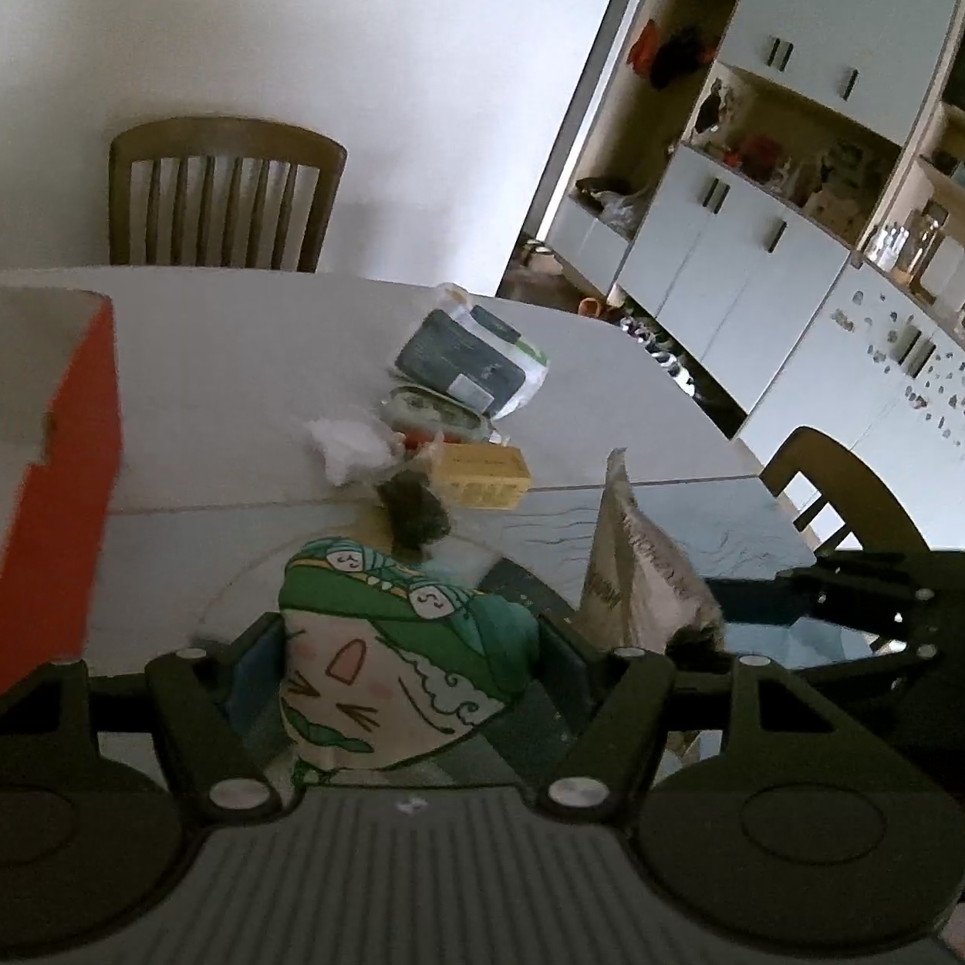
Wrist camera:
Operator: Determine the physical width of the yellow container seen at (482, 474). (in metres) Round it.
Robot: 0.04
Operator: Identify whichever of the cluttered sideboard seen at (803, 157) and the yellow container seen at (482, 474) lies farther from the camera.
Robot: cluttered sideboard
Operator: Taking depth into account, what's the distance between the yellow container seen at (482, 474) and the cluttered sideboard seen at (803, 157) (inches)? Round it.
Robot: 100
